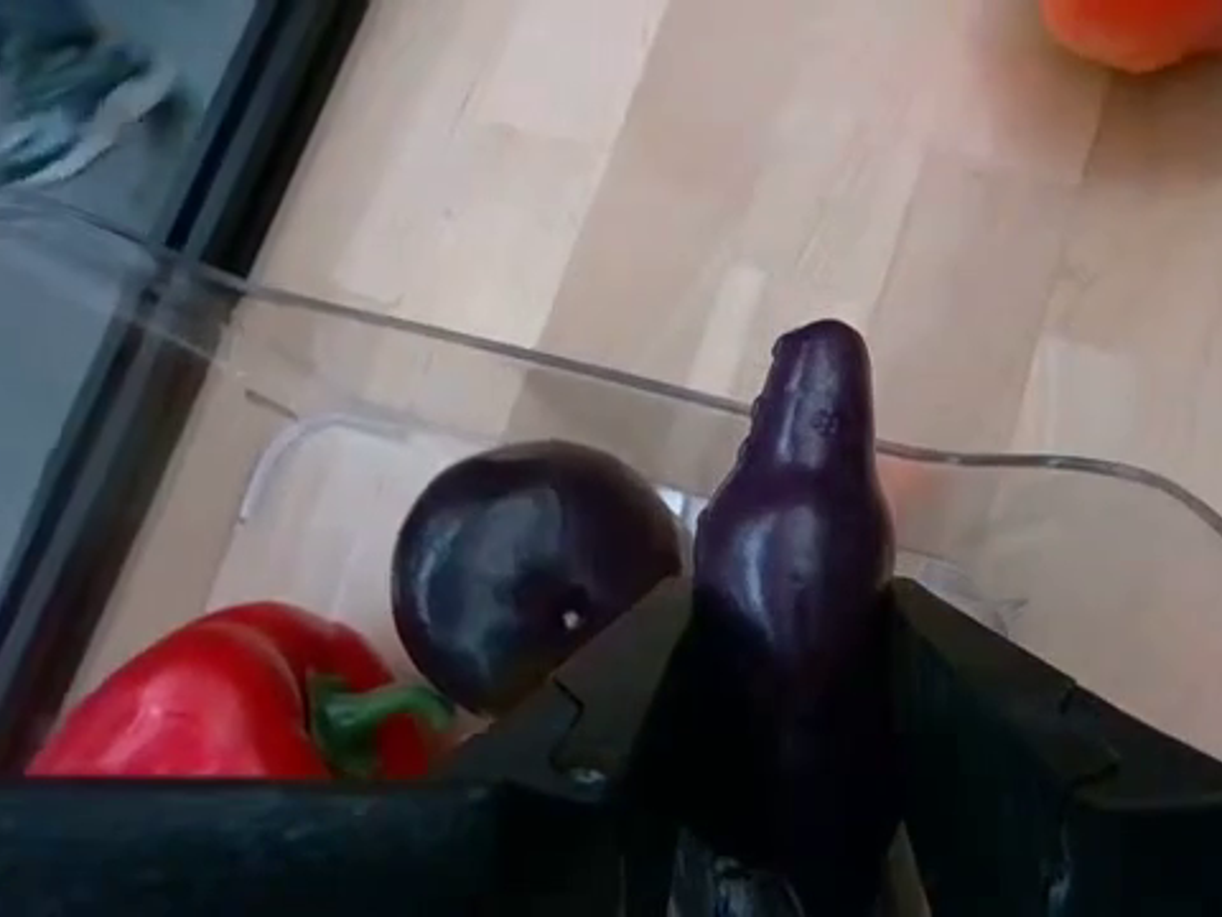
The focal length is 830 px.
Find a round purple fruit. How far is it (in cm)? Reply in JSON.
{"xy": [525, 566], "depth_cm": 18.0}
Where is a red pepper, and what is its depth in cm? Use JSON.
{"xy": [202, 709], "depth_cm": 16.5}
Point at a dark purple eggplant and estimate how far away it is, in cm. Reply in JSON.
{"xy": [795, 551], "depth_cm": 9.5}
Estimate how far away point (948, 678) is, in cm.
7.9
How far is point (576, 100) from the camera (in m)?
0.26
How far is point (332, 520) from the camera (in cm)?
24.4
